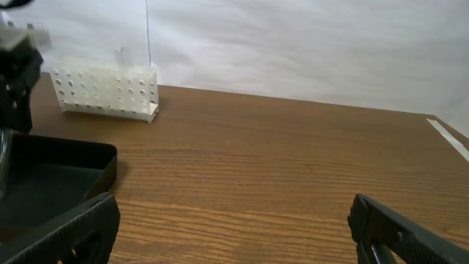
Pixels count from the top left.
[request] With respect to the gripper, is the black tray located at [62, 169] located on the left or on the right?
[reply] Pretty sure it's left.
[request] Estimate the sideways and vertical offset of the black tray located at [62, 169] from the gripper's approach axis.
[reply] You'd move 245 millimetres to the left and 129 millimetres down.
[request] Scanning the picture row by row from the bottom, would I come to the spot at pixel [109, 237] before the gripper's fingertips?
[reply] Yes.
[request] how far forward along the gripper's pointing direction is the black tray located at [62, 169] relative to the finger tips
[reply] 195 millimetres from the fingertips.
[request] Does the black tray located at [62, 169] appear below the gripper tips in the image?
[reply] No.
